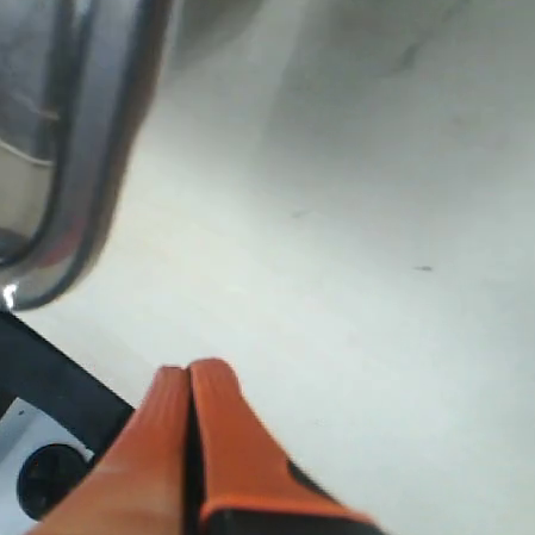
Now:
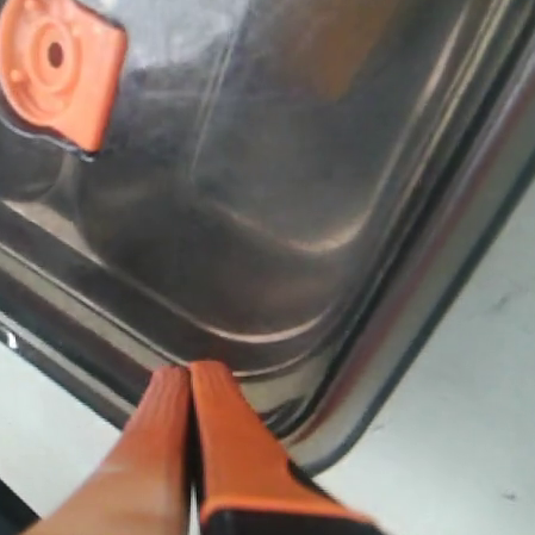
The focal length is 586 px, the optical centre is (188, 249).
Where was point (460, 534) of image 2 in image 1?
[385, 313]
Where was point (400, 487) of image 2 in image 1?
[327, 274]
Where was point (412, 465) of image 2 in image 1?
[335, 250]
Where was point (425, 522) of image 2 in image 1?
[352, 305]
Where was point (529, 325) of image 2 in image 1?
[438, 77]
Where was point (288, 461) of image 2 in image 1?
on the gripper
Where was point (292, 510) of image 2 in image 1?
on the gripper
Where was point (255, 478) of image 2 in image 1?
on the gripper
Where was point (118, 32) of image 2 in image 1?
out of view
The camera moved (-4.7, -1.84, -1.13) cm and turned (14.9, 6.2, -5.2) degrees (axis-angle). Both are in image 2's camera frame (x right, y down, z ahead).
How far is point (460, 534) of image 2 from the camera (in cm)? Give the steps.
In image 1: (385, 313)
Lens distortion: small
Without the rotation = (385, 313) rotated by (-14.9, -6.2, 5.2) degrees = (313, 487)
Disparity in x = 313 - 460 = -147 px
Pixels from centre = 313 - 188 = 125 px
Depth = (focal length * move right - pixels from centre * move ahead) / disparity = (586 * (-4.7) - 125 * (-1.13)) / (-147) = (-2754.2 - (-141.25)) / (-147) = -2612.95 / (-147) = 17.8 cm
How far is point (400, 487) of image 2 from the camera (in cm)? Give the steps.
In image 1: (327, 274)
Lens distortion: small
Without the rotation = (327, 274) rotated by (-14.9, -6.2, 5.2) degrees = (256, 440)
Disparity in x = 256 - 400 = -144 px
Pixels from centre = 256 - 188 = 68 px
Depth = (focal length * move right - pixels from centre * move ahead) / disparity = (586 * (-4.7) - 68 * (-1.13)) / (-144) = (-2754.2 - (-76.84)) / (-144) = -2677.36 / (-144) = 18.6 cm
